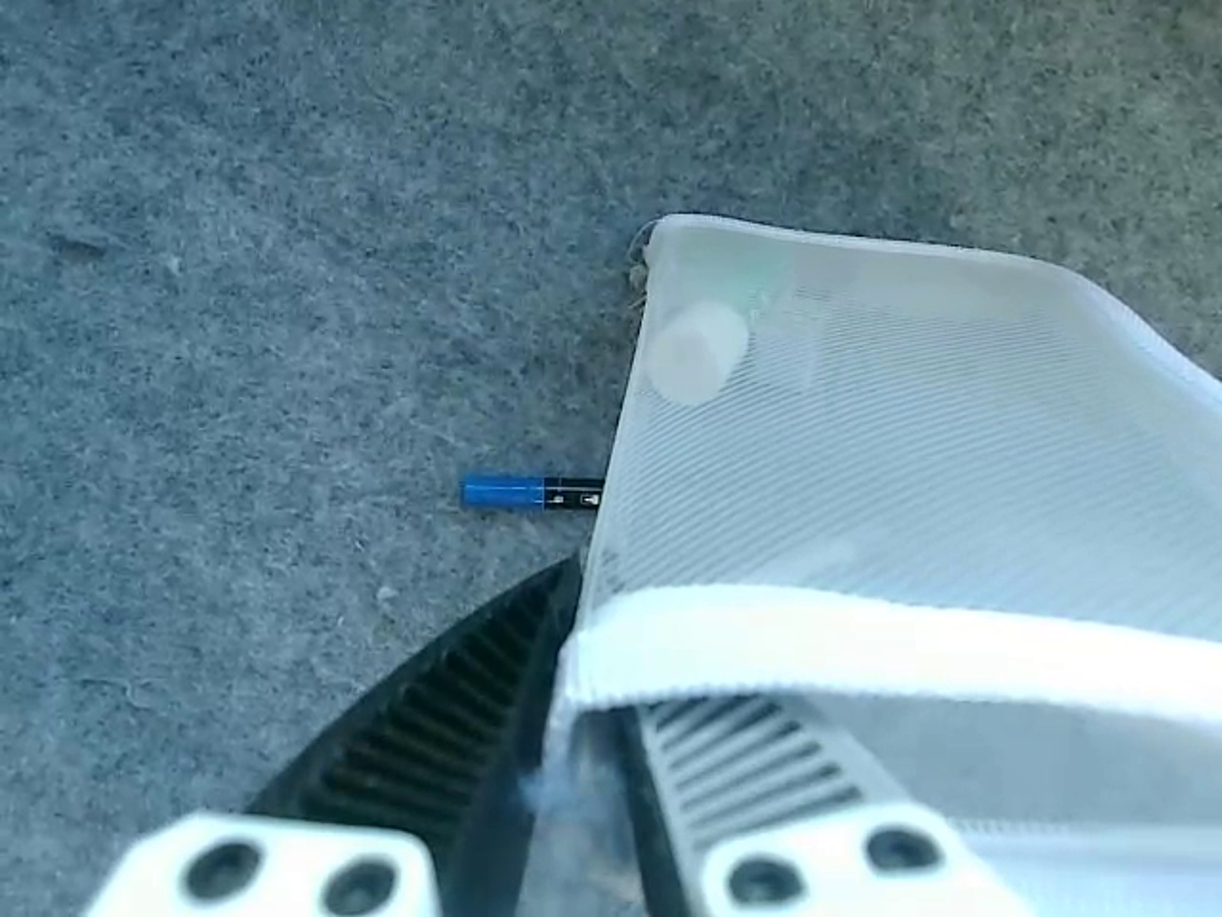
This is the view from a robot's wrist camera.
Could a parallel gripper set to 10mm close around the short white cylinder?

No.

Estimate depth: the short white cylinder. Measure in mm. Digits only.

254

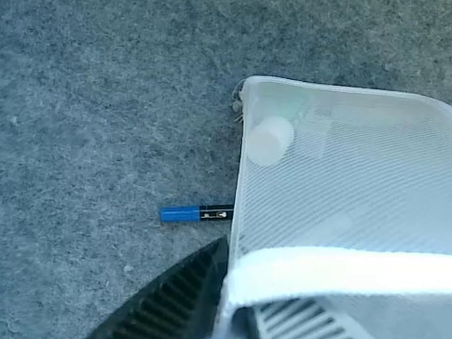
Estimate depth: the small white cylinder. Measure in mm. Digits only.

260

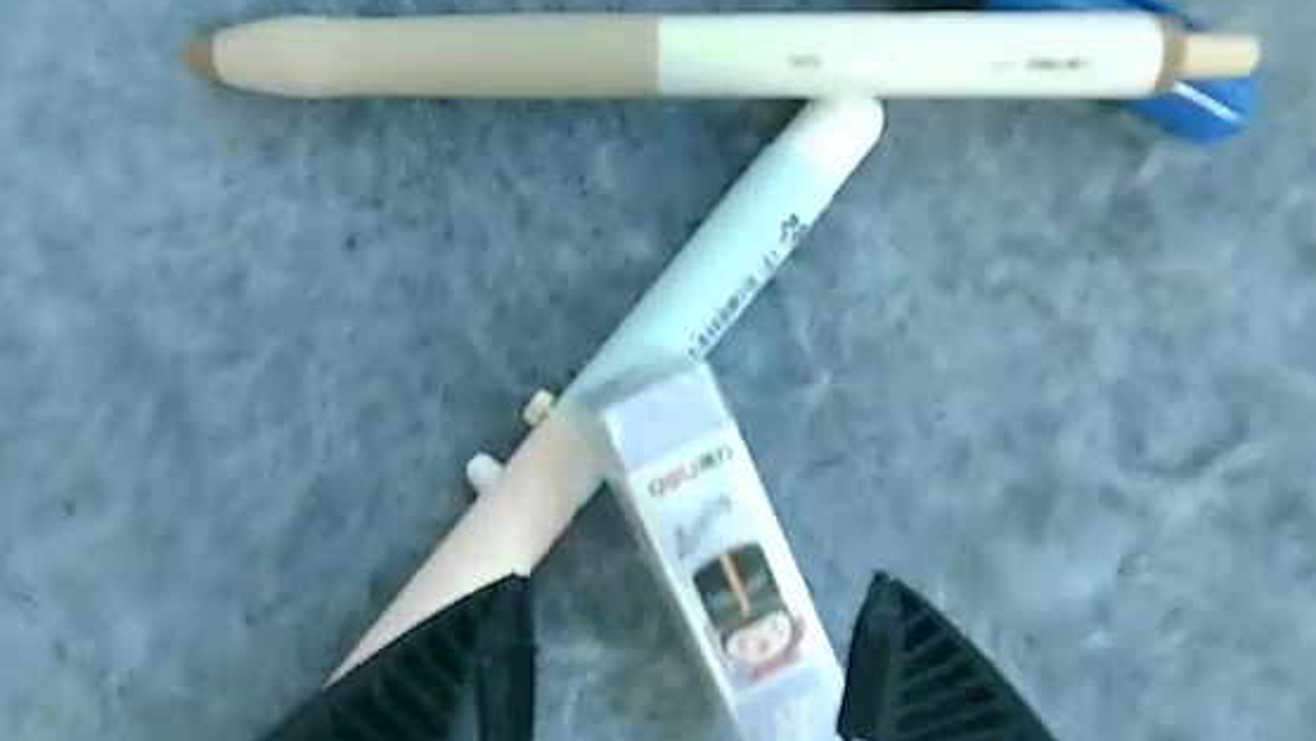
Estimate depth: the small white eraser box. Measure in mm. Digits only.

140

